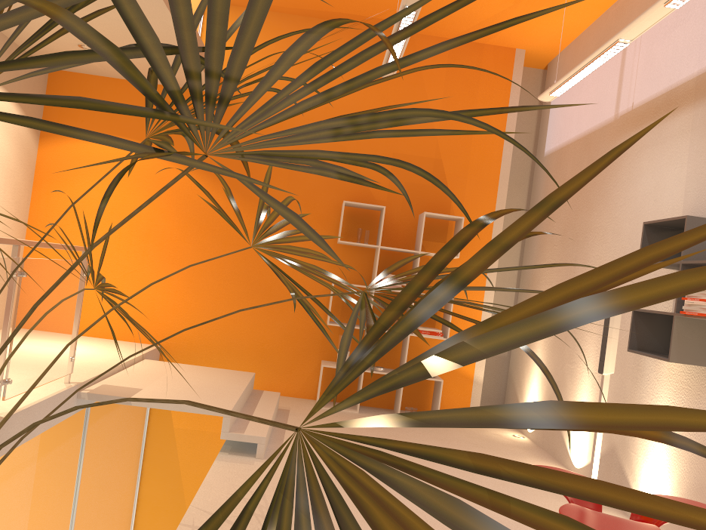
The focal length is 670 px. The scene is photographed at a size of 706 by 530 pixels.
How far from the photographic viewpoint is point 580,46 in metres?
6.30

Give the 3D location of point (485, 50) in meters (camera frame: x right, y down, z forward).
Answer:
(1.37, -2.22, 6.91)

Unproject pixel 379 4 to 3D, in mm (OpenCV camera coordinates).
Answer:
(251, -2442, 6271)

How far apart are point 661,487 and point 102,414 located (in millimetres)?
3959

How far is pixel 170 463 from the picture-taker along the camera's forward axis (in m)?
6.70

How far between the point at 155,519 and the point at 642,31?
19.8 ft

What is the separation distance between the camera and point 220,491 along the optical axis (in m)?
3.74

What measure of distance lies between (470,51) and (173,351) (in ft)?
14.1

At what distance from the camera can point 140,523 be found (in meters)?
6.67

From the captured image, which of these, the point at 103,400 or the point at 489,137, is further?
the point at 489,137

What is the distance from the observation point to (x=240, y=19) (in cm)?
143

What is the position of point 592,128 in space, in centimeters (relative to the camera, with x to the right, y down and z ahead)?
(205, -117, 574)

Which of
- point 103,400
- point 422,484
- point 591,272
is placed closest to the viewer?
point 422,484

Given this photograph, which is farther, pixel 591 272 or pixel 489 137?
pixel 489 137

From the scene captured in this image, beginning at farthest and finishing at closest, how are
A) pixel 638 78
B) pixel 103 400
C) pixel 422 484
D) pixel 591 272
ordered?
pixel 638 78 > pixel 103 400 > pixel 591 272 > pixel 422 484

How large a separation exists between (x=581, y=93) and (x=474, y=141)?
1.18 meters

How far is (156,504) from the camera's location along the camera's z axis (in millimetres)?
6684

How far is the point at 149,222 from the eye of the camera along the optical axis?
6711 mm

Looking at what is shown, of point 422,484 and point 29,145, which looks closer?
point 422,484

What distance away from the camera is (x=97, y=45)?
32.9 inches

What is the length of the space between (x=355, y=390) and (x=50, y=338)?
351 cm

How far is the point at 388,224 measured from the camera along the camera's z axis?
6837 millimetres

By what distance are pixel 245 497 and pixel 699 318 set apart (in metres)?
2.56
